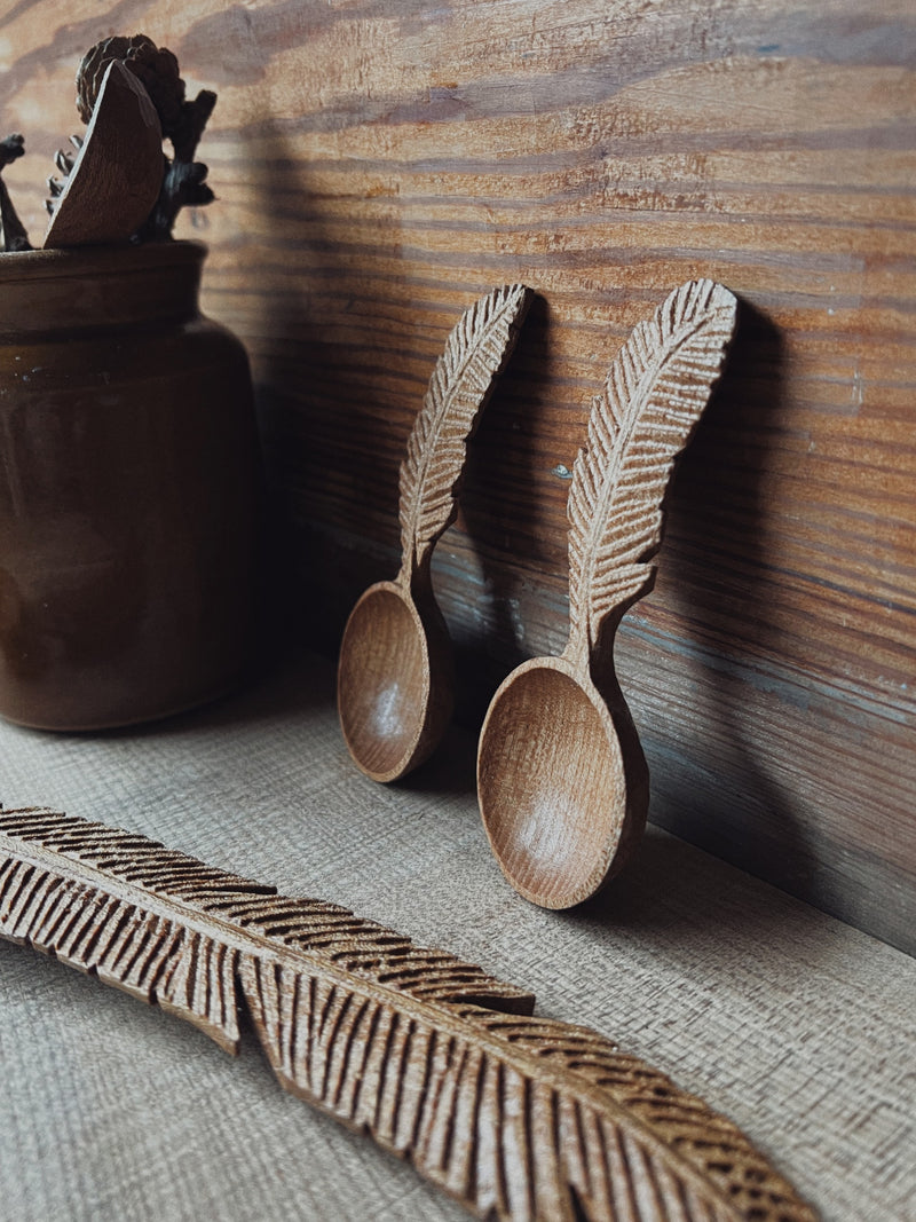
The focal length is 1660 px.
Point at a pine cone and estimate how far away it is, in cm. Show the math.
Pixel: (144, 71)
Edges: (83, 62), (183, 89)
Size in pixels = sqrt((183 - 83)**2 + (89 - 62)**2) = 104 px
Actual size ~ 2.6 cm
Depth = focal length * actual size / size in pixels = 1660 * 2.6 / 104 = 41.5 cm
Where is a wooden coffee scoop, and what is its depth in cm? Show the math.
Pixel: (581, 695)
Edges: (531, 896), (682, 285)
Size in pixels = sqrt((682 - 531)**2 + (896 - 285)**2) = 629 px
Actual size ~ 13.1 cm
Depth = focal length * actual size / size in pixels = 1660 * 13.1 / 629 = 34.6 cm
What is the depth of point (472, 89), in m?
0.370
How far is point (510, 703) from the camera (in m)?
0.368
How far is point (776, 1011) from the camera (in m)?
0.325
